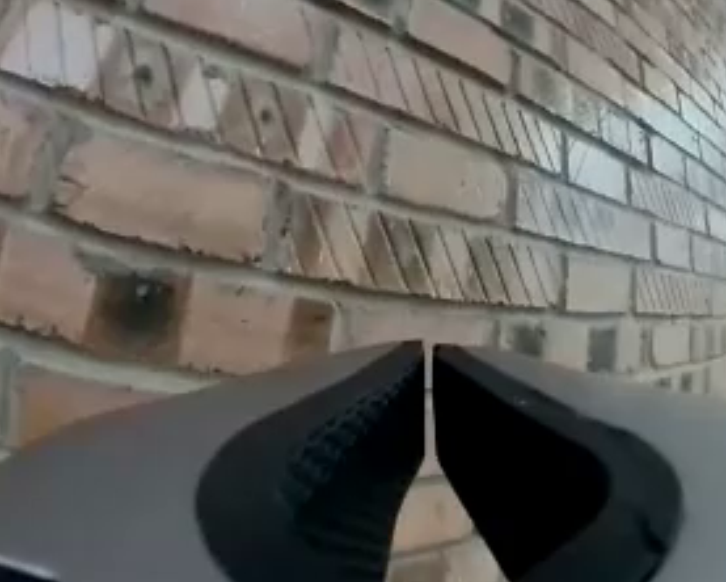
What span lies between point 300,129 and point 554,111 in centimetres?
25.1

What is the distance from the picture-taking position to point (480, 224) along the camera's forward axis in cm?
29.1

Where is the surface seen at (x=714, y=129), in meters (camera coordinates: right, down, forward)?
(0.642, -0.244, 0.511)

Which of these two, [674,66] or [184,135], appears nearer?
[184,135]

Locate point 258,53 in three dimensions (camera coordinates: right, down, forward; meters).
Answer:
(-0.070, -0.139, 0.212)

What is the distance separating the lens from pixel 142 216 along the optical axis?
20.2cm

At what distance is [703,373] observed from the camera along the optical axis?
0.476 metres

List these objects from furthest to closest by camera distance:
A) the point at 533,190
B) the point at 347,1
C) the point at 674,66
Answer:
the point at 674,66
the point at 533,190
the point at 347,1

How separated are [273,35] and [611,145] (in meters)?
0.369

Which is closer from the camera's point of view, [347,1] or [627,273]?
[347,1]

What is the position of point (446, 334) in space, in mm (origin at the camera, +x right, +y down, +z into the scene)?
(58, 32, 284)

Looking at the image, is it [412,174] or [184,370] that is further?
[412,174]

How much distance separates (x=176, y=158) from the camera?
0.205 metres

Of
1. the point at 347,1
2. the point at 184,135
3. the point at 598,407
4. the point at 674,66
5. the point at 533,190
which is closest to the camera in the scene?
the point at 598,407

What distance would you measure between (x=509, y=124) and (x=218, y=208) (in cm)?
23.9

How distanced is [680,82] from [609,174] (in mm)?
328

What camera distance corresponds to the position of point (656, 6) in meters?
0.430

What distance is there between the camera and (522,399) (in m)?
0.084

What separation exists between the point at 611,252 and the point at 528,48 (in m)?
0.229

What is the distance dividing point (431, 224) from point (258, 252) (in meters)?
0.118

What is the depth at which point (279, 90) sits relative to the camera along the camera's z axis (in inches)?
8.70

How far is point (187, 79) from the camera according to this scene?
0.200 metres

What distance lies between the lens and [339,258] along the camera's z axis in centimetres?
24.8
